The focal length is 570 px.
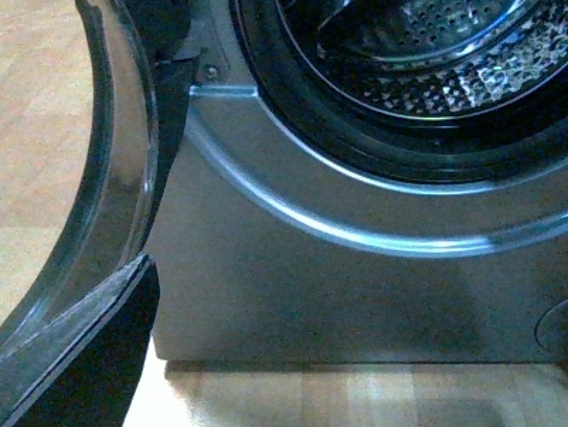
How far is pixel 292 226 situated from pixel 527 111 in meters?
0.262

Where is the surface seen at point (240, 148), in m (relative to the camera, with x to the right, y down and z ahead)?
(-0.039, -0.059, 0.508)

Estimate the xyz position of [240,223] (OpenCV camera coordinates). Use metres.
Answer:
(-0.042, 0.009, 0.558)

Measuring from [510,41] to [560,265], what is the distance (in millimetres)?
379

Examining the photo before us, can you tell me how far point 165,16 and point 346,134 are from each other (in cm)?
20.8

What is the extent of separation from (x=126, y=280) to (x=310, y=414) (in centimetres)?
61.8

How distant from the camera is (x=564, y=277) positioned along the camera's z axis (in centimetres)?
57.8

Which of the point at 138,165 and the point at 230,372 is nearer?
the point at 138,165

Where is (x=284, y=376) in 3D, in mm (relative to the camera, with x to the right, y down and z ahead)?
(1, 198, 708)

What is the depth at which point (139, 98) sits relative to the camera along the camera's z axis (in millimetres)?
304

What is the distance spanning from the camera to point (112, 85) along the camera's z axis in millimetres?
329

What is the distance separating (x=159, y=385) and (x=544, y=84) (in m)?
0.552

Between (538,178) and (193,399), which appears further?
(193,399)

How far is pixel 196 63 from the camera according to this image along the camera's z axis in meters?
0.454

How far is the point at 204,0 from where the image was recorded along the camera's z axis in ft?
1.385

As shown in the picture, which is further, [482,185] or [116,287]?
[482,185]

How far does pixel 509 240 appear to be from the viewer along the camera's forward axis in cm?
54.7

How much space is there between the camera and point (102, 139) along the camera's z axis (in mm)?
358

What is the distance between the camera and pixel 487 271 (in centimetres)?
57.9

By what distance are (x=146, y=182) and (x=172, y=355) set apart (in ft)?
1.341

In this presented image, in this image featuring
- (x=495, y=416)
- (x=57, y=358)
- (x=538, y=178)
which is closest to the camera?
(x=57, y=358)

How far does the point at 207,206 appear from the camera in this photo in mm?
546

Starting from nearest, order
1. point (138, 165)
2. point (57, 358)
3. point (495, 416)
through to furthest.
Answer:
point (57, 358) < point (138, 165) < point (495, 416)
